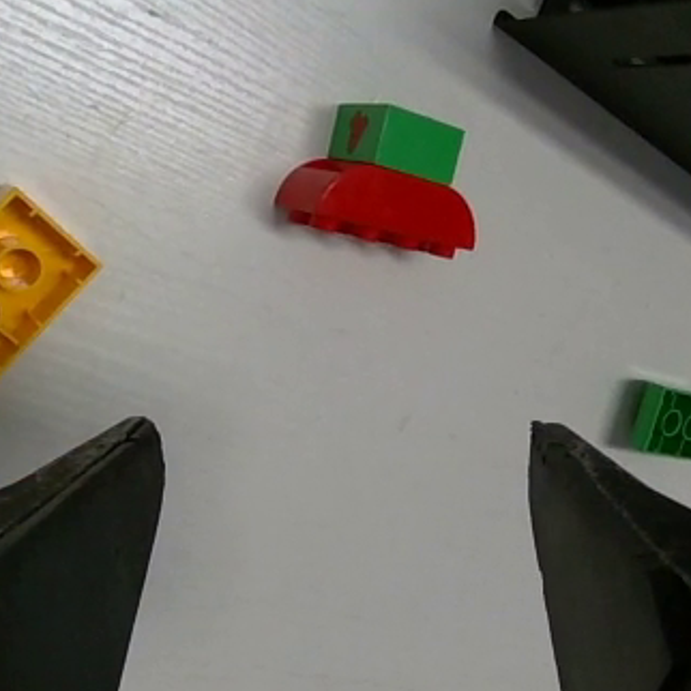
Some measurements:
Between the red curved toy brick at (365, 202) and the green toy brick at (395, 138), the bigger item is the red curved toy brick.
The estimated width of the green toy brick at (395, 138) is 19 millimeters.
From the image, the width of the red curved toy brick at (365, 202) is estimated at 23 millimeters.
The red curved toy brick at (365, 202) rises 32 millimeters from the tabletop.
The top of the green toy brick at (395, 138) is 32 millimeters above the tabletop.
